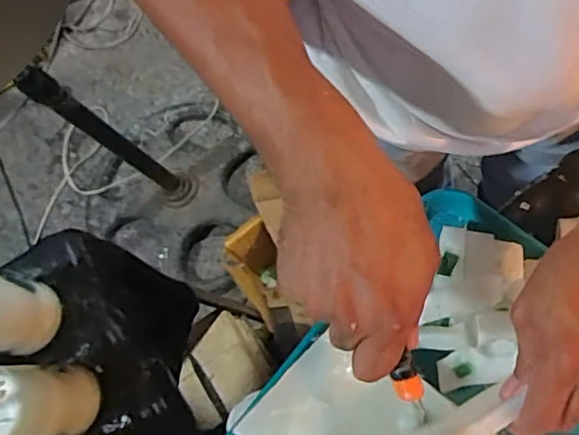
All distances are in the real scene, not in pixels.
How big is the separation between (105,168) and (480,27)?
1.403 metres

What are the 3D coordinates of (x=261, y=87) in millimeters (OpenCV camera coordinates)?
(-13, -73, 337)

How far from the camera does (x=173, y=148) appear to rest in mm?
1529

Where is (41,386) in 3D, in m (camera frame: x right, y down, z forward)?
(-0.193, 0.137, 0.542)

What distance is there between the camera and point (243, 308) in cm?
147.0

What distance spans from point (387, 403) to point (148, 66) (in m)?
1.434

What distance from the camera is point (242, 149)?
1.461 m

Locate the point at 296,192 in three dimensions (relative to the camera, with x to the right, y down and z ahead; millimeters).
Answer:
(6, -15, 343)

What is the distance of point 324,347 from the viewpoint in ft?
1.491

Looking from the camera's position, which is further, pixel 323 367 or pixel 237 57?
pixel 323 367

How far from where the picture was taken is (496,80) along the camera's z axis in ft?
1.136

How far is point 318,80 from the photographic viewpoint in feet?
1.080

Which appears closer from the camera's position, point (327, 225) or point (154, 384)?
point (327, 225)

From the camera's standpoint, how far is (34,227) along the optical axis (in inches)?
65.19

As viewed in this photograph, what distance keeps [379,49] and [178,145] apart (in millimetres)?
1150

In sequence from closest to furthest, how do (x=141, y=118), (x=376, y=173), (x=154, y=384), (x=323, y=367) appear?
(x=376, y=173) → (x=323, y=367) → (x=154, y=384) → (x=141, y=118)

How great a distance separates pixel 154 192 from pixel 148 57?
424 mm

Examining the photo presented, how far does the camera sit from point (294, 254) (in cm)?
35.1

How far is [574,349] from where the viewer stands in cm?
30.5

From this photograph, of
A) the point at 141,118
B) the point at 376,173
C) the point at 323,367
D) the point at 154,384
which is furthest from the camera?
the point at 141,118

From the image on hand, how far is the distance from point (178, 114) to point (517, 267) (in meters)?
1.239

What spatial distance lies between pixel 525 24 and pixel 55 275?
0.518m
